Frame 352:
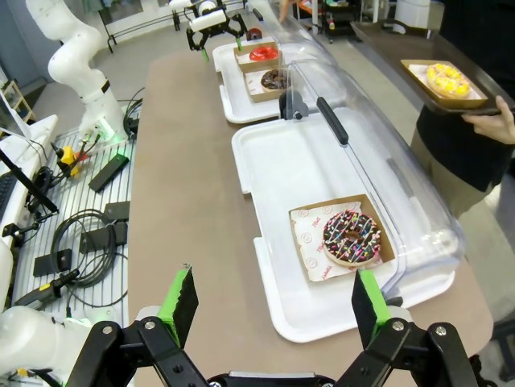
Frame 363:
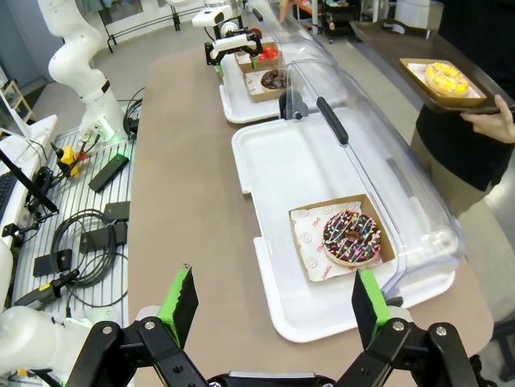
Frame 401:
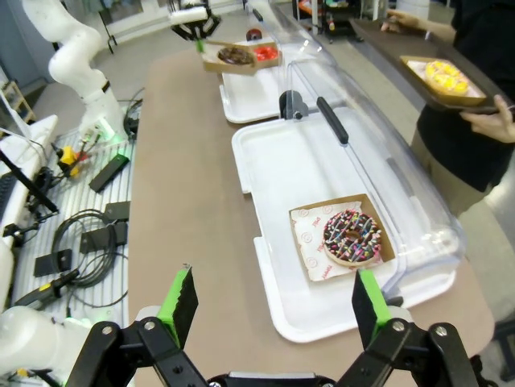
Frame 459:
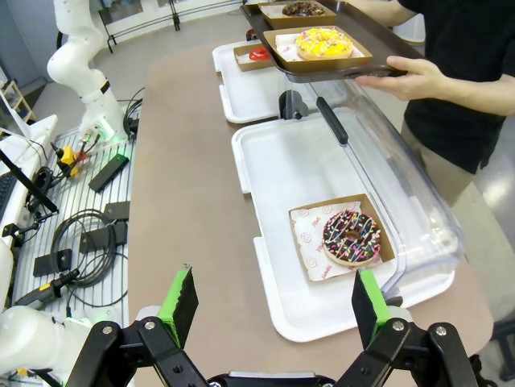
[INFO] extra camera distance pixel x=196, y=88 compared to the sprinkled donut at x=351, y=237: 15 inches.
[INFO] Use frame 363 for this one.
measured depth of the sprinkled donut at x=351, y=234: 17 inches.
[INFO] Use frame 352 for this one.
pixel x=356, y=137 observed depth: 14 inches.
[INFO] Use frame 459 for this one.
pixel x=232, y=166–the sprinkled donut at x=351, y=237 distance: 11 inches.
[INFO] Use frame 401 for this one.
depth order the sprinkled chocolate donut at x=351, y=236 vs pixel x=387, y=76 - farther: Pixel x=387, y=76.
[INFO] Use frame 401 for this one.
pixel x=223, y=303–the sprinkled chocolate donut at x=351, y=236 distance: 9 inches.
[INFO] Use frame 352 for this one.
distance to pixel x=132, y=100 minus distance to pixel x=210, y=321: 26 inches.
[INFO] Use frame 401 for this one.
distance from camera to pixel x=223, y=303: 17 inches.
